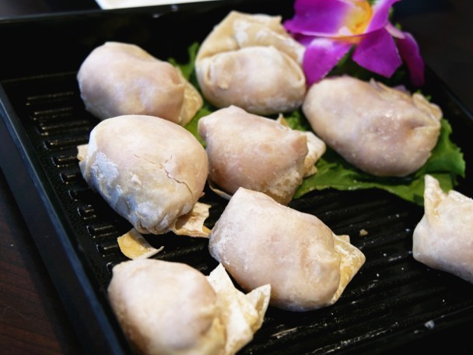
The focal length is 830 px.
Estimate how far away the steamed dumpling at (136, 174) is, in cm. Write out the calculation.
Edges: (80, 169), (208, 169)
True size ≈ 4.7 cm
Size in the image = 208 − 80 = 128 px
Depth = focal length × true size / size in the image = 830 × 4.7 / 128 = 30.5 cm
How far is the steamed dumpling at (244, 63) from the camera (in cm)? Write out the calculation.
Edges: (195, 63), (302, 63)
True size ≈ 4.6 cm
Size in the image = 302 − 195 = 107 px
Depth = focal length × true size / size in the image = 830 × 4.6 / 107 = 35.7 cm
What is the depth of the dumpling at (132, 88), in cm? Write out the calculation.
Edges: (78, 86), (200, 94)
True size ≈ 5.0 cm
Size in the image = √((200 − 78)² + (94 − 86)²) = 122 px
Depth = focal length × true size / size in the image = 830 × 5.0 / 122 = 34.0 cm
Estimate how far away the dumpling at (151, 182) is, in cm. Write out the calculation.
Edges: (101, 121), (191, 210)
True size ≈ 4.6 cm
Size in the image = √((191 − 101)² + (210 − 121)²) = 127 px
Depth = focal length × true size / size in the image = 830 × 4.6 / 127 = 30.1 cm
